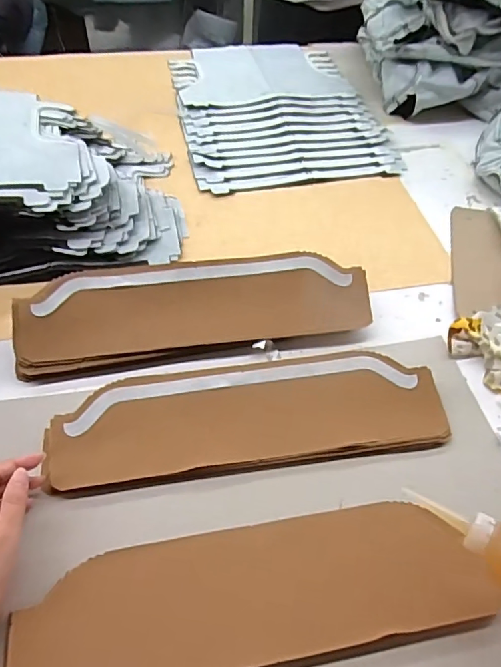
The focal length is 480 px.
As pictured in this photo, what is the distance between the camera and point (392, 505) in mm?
462

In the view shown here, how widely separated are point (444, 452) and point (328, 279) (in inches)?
9.39

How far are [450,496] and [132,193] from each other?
0.573 m

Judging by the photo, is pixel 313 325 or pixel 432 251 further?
pixel 432 251

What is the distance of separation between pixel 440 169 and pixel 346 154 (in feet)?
0.534

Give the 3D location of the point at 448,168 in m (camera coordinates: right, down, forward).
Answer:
(0.343, -0.285, 0.827)

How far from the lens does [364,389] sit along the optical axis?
0.525 m

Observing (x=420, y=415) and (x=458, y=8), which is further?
(x=458, y=8)

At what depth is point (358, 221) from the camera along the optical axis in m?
0.749

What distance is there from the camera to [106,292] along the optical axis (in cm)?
57.6

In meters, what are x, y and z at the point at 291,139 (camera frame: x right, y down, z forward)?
(0.074, -0.351, 0.866)

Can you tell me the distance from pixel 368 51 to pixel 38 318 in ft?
2.951

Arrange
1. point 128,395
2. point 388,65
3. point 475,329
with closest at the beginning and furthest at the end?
point 128,395 < point 475,329 < point 388,65

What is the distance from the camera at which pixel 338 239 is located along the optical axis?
723 mm

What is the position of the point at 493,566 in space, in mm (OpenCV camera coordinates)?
(181, 174, 356)

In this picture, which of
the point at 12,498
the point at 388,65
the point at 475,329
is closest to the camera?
the point at 12,498

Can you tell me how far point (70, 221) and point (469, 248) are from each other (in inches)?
22.18

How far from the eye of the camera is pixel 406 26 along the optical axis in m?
0.892

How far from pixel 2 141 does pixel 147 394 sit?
1.418ft

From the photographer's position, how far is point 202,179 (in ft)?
2.593

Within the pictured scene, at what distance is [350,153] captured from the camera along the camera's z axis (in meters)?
0.843

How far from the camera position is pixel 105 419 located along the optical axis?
50.9 centimetres

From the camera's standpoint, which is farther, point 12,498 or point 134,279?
point 134,279
